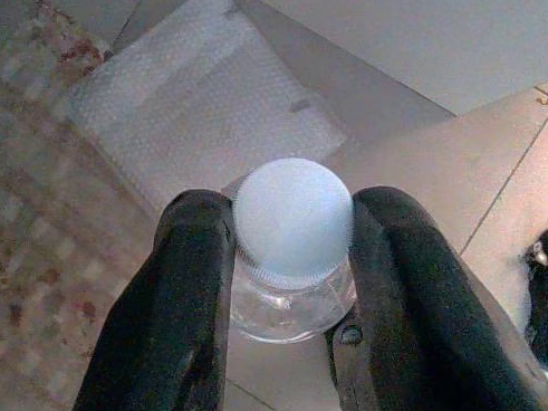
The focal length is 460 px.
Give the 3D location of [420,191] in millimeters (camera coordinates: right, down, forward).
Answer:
(201, -20, 637)

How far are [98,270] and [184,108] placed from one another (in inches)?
10.58

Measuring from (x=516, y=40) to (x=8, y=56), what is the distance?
664 mm

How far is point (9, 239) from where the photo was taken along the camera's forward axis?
675 millimetres

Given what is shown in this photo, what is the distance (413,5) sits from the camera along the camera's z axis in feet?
1.332

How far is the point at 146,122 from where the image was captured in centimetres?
64.5

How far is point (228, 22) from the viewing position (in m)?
0.632

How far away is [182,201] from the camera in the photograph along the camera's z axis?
0.310ft

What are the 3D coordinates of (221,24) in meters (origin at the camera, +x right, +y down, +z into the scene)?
(-0.074, -0.257, 0.632)

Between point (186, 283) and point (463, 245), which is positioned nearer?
point (186, 283)

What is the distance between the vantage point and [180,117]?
641mm

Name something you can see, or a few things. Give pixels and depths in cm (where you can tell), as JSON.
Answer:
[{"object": "clear bottle", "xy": [294, 249]}, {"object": "pale blue cap", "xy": [294, 218], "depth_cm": 9.7}, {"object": "white cloth", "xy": [200, 104], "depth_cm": 63.8}]

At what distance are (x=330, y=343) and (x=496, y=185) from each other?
31.4 cm

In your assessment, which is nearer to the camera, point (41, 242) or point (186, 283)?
point (186, 283)

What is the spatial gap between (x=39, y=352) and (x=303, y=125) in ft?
1.692

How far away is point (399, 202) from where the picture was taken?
9.2cm

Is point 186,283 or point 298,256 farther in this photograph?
point 298,256

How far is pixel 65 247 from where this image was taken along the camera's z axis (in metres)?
0.670
